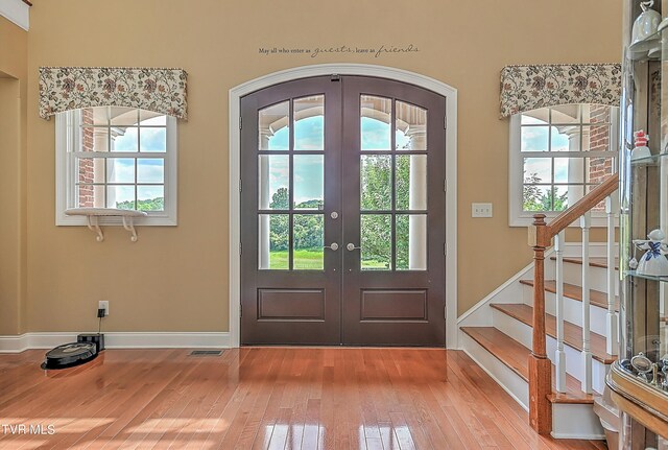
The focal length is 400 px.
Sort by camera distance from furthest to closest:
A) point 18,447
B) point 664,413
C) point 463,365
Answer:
point 463,365 → point 18,447 → point 664,413

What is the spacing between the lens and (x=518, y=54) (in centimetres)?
347

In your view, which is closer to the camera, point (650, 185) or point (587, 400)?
point (650, 185)

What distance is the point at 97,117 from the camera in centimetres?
356

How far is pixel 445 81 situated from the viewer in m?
3.50

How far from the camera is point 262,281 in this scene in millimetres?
3535

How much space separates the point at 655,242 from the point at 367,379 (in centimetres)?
195

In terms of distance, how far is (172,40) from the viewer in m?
3.51

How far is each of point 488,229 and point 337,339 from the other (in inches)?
64.8

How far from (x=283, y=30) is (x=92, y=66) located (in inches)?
67.2

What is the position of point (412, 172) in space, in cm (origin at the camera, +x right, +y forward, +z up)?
(70, 353, 46)

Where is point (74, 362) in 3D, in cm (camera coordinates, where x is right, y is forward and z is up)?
(-194, 299, -103)

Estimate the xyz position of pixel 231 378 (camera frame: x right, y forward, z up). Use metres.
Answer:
(-0.73, 2.83, -1.09)

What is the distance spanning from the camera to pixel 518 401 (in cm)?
242

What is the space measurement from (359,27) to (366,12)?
151 millimetres

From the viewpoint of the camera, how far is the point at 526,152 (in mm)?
3488

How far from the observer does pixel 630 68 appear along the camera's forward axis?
1458 mm

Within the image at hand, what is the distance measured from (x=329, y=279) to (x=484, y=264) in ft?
4.50

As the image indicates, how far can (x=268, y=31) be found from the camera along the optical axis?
352 cm

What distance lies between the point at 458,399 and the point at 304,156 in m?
2.25

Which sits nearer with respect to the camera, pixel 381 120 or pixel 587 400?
pixel 587 400

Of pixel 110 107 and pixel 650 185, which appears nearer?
pixel 650 185

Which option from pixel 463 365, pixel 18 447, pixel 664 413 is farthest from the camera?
pixel 463 365
